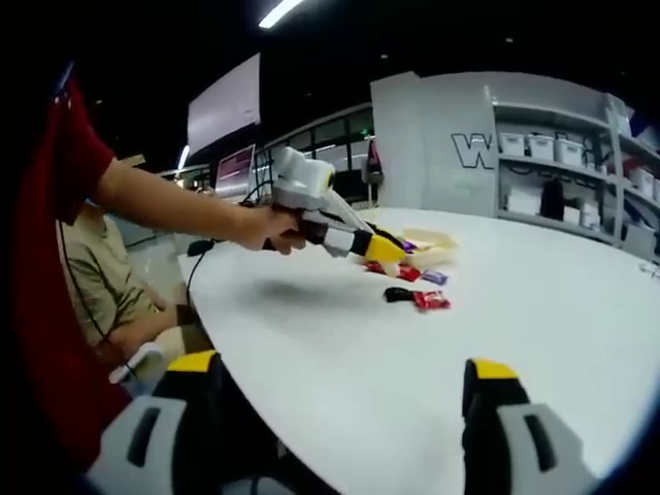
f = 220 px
Q: Assess if the surface at 237,303 is at a larger distance from the camera than the surface at 426,370.
A: yep
Q: What's the depth to the surface at 347,190, in metres?
A: Looks like 3.07 m.
Q: Which is nearer to the camera, would you say: the surface at 295,228 or the surface at 406,173?
A: I'd say the surface at 295,228.
Q: Tell me the distance from the viewpoint to the surface at 503,156. [metres]
A: It's about 1.35 m away.
Q: Tell me how far into the scene the surface at 292,141 sits, measured from the camera. [metres]
A: Close to 4.10 m.
Q: how far is it the surface at 406,173 to the surface at 503,156
[metres]
A: Just about 1.25 m.
